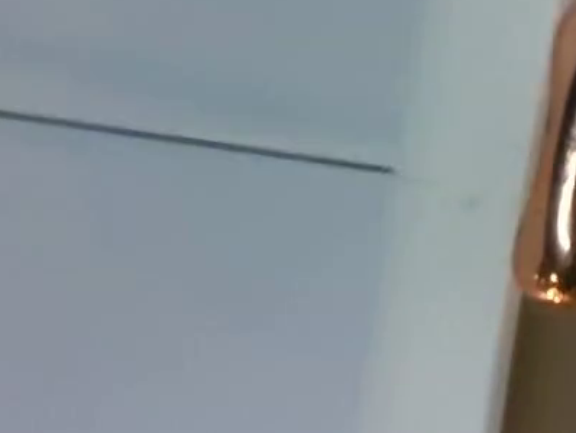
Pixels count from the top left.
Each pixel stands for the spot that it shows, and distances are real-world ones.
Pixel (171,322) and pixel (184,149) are 0.086 m apart.
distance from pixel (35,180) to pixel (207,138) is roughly 0.078 m
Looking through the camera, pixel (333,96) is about 0.435 m away.
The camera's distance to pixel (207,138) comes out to 0.419 m.
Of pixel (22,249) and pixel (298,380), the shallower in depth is pixel (22,249).
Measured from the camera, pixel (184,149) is 0.418 m away.
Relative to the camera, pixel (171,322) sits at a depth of 0.440 m.
